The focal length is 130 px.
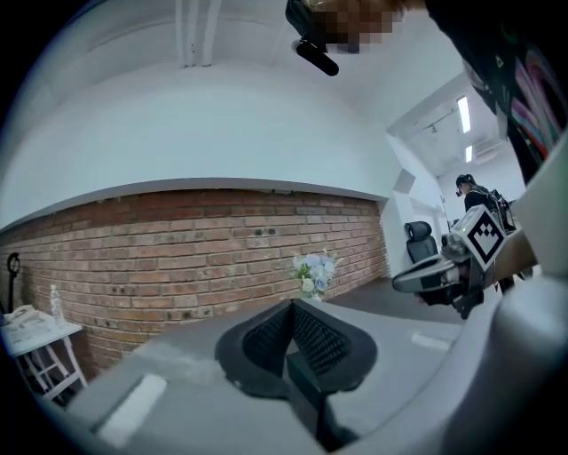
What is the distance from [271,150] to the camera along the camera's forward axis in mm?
633

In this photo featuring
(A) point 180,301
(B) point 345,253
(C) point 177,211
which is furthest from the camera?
(B) point 345,253

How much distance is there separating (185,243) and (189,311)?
308 millimetres

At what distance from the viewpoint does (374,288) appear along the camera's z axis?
74.1 centimetres

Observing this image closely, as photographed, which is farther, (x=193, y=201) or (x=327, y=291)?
(x=327, y=291)

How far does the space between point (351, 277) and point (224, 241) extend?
32.25 inches

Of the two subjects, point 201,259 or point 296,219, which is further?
point 296,219

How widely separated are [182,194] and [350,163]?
1072 millimetres

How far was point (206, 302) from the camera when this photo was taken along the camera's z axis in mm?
507

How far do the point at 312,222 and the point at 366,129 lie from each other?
1.280 m

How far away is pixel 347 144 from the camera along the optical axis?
912 millimetres

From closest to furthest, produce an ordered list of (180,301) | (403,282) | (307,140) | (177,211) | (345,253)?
(403,282), (180,301), (177,211), (307,140), (345,253)

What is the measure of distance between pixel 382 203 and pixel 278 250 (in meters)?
1.087

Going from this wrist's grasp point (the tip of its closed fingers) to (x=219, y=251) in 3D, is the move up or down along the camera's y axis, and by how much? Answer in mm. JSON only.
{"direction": "down", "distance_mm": 48}

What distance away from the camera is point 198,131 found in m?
0.505

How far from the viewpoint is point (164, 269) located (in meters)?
0.465

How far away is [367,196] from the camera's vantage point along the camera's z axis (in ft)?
3.127

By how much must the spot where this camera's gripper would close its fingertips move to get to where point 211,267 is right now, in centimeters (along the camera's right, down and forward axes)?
(-34.8, 11.5, 44.2)

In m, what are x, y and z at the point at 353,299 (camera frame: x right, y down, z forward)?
(0.380, 0.392, 0.667)

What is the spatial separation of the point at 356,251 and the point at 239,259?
787 millimetres

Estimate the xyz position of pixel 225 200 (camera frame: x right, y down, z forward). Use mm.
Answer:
(-306, -150, 635)

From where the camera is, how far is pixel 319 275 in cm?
46.2

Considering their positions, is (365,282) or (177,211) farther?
(365,282)

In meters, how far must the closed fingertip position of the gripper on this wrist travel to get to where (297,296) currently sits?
0.640

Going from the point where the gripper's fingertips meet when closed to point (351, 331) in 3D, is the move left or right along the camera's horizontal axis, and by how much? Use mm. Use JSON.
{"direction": "right", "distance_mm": 25}

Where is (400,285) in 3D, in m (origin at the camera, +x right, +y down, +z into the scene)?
(0.182, 0.089, 0.167)

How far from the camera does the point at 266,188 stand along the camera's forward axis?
0.683 meters
